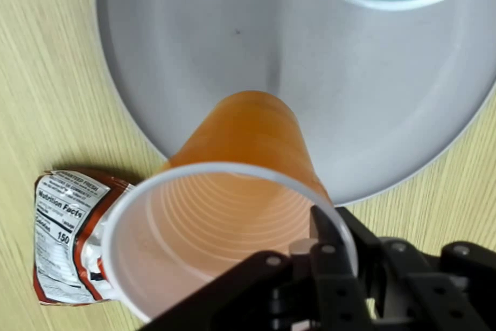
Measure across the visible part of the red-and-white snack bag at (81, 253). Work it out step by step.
True size ≈ 11.4 cm
Edges: (80, 304), (84, 168)
Size in pixels = √((84 − 80)² + (304 − 168)²) = 136 px
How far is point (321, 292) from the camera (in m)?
0.100
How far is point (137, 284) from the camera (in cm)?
15.0
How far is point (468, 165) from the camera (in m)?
0.307
